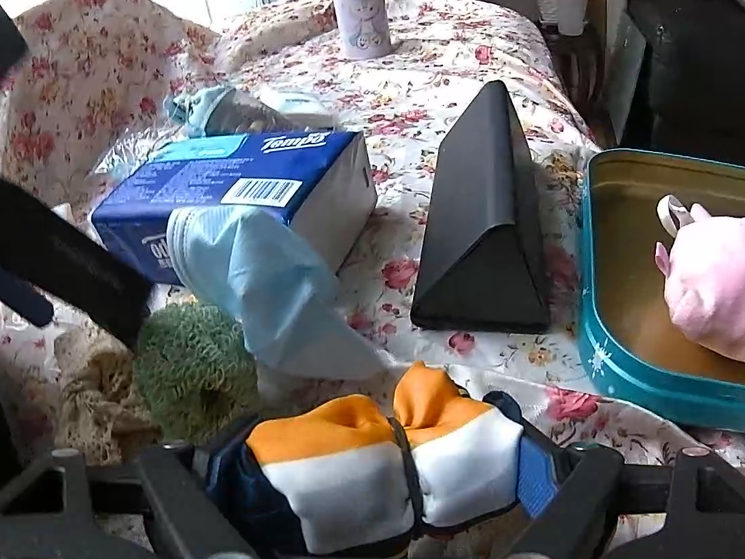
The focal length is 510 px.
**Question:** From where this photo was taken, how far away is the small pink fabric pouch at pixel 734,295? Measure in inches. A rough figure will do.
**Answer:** About 7 inches.

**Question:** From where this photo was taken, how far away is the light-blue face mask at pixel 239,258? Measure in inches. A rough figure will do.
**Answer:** About 7 inches.

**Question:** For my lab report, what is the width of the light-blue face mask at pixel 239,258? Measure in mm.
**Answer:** It measures about 40 millimetres.

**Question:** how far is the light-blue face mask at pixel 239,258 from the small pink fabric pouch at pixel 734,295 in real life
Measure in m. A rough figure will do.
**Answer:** My estimate is 0.20 metres.

